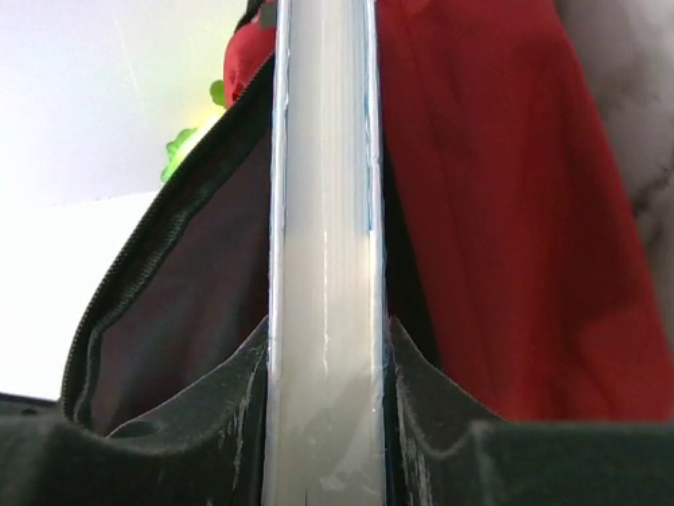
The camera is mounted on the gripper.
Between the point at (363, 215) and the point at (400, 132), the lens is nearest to the point at (363, 215).
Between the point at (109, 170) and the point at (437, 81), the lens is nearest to the point at (437, 81).
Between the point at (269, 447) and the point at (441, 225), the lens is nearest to the point at (269, 447).
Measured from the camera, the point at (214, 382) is 98 mm away.
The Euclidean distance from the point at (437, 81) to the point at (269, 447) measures 137 mm.
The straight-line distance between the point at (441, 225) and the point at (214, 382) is 104 mm.
